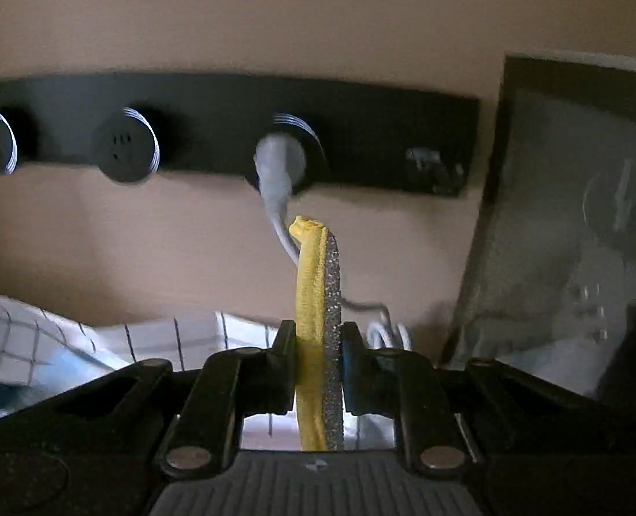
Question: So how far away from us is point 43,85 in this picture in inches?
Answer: 11.3 in

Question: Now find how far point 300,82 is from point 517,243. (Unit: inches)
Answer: 6.9 in

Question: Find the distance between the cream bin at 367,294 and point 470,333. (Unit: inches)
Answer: no cream bin visible

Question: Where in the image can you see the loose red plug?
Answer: can't see any loose red plug

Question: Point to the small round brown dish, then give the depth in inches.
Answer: no small round brown dish in this image

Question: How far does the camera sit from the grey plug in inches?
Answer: 10.1 in

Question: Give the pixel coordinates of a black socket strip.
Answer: 207,129

